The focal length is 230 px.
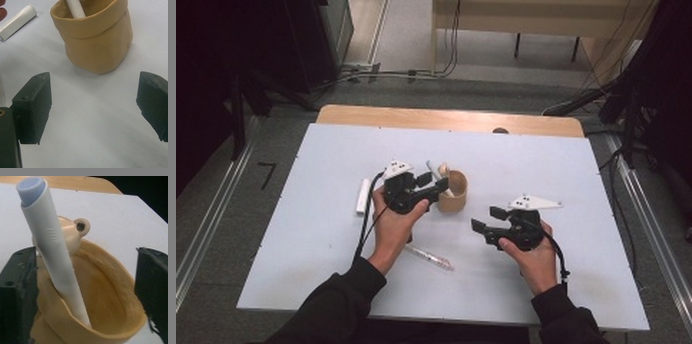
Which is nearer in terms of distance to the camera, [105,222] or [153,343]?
[153,343]

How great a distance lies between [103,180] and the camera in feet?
1.911

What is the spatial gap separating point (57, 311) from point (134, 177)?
133.3 cm

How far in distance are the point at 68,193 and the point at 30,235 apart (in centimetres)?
15.8

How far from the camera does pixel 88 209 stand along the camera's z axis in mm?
389

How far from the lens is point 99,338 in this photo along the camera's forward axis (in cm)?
11.7

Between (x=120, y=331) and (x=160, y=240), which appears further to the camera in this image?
(x=160, y=240)

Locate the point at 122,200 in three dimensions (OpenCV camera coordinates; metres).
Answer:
(0.079, -0.124, 0.487)

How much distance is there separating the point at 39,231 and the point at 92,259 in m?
0.087

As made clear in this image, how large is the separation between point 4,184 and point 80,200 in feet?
0.434

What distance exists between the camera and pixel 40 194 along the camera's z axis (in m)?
0.081

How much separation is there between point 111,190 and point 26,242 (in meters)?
0.358

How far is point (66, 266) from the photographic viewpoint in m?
0.111

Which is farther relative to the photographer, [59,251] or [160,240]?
[160,240]

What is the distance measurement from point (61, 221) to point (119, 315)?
0.083 meters

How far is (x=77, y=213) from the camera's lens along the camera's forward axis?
1.186ft

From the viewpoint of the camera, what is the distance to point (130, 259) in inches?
13.35

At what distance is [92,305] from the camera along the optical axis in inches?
7.41

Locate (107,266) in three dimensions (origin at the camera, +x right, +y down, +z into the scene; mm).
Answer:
(17, 5, 172)

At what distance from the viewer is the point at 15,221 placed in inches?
10.81

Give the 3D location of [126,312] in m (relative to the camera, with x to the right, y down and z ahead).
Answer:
(0.029, 0.036, 0.158)

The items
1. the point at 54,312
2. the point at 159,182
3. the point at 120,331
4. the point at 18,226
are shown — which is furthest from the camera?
the point at 159,182

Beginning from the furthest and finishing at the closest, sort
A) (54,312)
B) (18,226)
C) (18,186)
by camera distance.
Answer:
(18,226) → (54,312) → (18,186)
